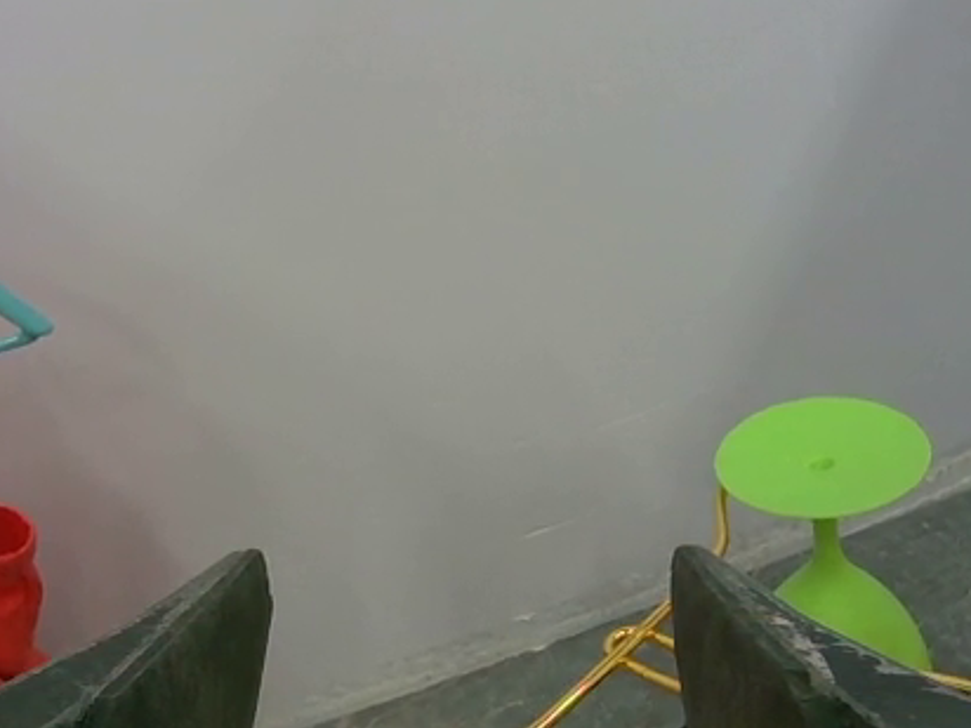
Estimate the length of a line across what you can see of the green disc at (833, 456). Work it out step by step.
Physical size ≈ 7.5 cm
Endpoints: (715, 466), (928, 449)
Size in the image = √((928 - 715)² + (466 - 449)²) = 214 px
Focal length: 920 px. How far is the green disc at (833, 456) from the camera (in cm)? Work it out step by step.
Distance = focal length × physical size / size in the image = 920 × 7.5 / 214 = 32.2 cm
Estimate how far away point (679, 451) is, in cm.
59.7
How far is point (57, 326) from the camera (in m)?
0.46
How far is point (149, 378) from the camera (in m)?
0.49
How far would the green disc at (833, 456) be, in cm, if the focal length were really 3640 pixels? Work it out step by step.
Distance = focal length × physical size / size in the image = 3640 × 7.5 / 214 = 127.6 cm
